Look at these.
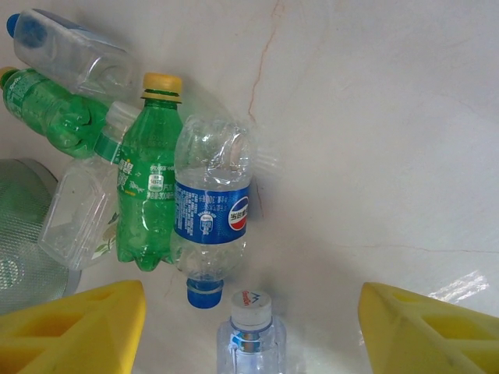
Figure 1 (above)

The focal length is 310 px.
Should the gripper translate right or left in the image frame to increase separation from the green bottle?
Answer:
right
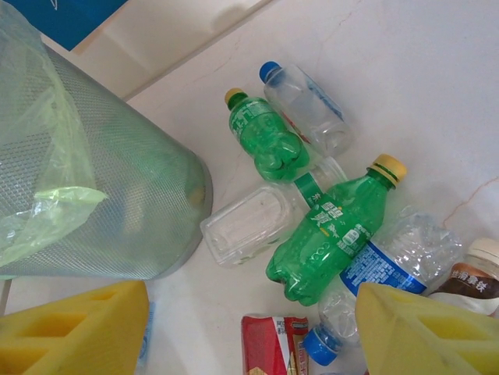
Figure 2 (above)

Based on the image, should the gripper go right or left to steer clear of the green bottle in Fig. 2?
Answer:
left
